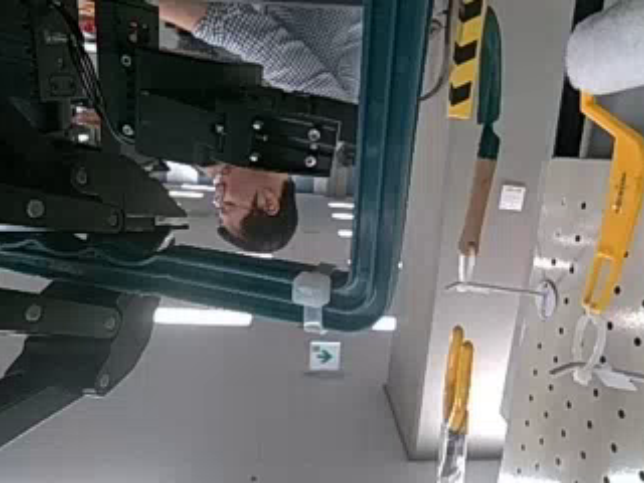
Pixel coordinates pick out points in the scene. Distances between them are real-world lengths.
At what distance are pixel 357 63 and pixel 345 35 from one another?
7.4 centimetres

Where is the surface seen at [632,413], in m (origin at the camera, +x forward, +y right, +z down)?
(0.289, 0.222, 0.124)

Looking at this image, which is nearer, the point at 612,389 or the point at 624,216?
the point at 624,216

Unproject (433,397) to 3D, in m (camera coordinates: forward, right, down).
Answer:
(2.301, 0.604, 0.845)

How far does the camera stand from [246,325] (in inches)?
137.96

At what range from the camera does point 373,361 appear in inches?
128.89

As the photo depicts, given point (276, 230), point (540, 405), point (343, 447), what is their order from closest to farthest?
point (540, 405)
point (276, 230)
point (343, 447)

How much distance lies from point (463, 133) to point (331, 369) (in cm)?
201.8

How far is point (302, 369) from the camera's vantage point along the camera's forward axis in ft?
10.655

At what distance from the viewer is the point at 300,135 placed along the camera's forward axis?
0.649ft

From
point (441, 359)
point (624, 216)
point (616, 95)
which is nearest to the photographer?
point (624, 216)

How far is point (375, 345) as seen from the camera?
3.326 meters

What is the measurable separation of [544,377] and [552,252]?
12.1 centimetres

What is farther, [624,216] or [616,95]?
[616,95]

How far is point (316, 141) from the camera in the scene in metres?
0.197

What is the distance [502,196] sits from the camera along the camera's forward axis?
2.058 meters

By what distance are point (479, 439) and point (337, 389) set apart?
1072mm

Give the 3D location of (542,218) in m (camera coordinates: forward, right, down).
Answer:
(0.419, 0.221, -0.023)

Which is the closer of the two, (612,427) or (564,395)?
(612,427)

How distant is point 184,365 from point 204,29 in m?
2.832

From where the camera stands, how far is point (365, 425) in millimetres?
2777

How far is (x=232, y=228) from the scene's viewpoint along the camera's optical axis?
46.55 inches

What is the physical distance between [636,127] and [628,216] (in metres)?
0.191
